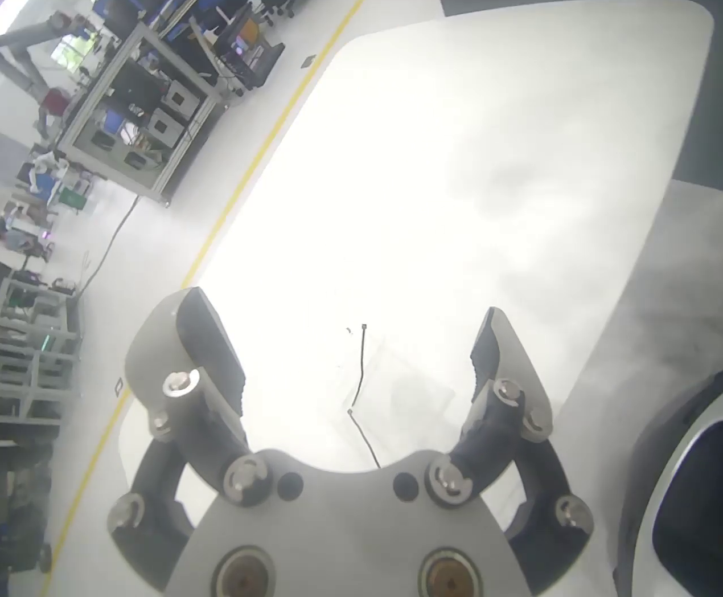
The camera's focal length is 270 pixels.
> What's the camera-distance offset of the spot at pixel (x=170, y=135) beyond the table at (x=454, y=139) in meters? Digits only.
2.11
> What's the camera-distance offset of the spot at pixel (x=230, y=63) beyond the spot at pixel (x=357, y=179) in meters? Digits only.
1.83
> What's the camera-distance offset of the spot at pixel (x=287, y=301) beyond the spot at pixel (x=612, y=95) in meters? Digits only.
0.15
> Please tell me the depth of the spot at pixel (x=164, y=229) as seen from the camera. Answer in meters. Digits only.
2.52
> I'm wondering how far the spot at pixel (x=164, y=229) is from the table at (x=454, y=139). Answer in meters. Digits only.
3.01
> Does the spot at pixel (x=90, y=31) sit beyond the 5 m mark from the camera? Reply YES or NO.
NO
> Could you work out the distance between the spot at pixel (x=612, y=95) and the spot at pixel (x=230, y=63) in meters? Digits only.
3.07
